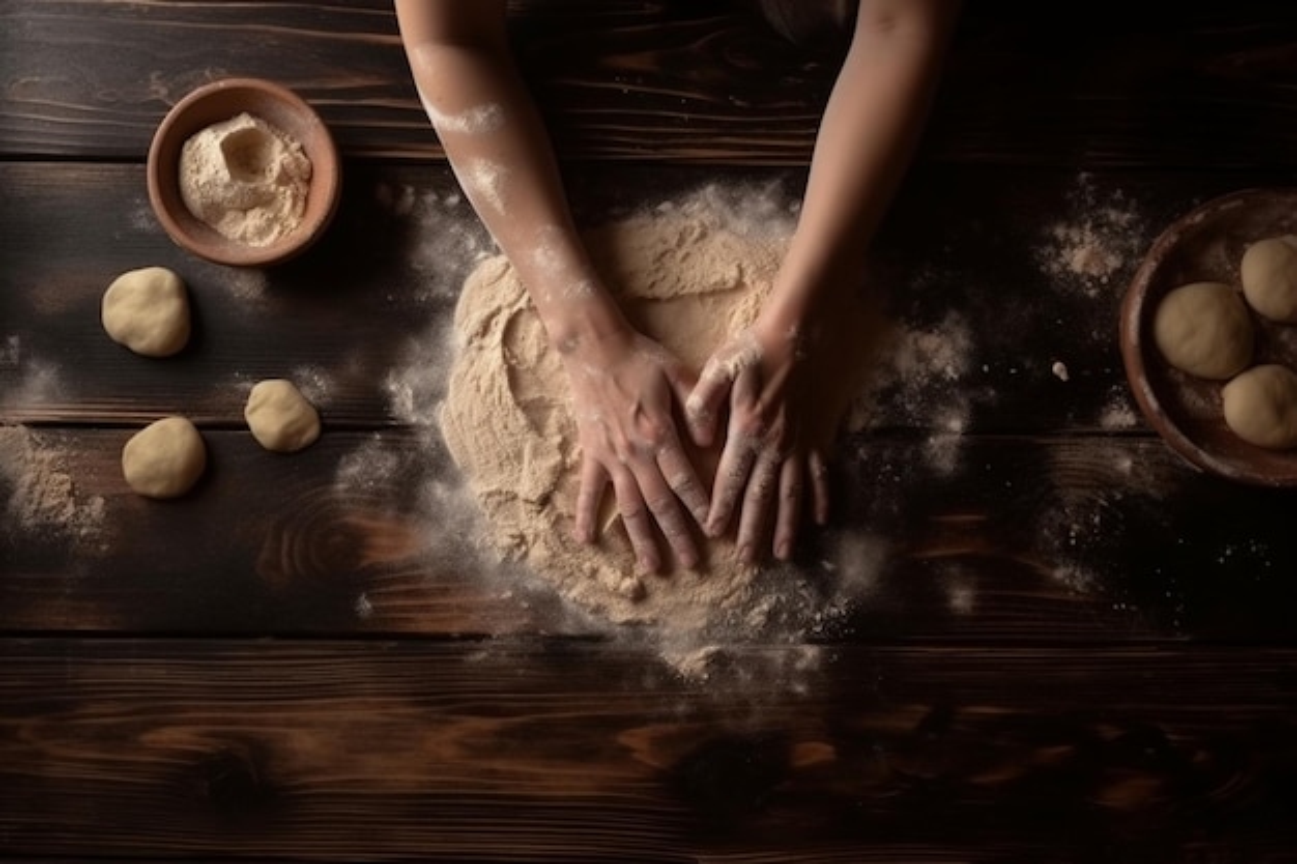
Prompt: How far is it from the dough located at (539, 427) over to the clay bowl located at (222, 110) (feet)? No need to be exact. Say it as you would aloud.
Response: one foot

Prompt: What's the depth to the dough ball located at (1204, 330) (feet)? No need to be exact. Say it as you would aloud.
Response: five feet

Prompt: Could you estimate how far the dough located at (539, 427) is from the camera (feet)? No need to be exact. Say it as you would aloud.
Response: five feet

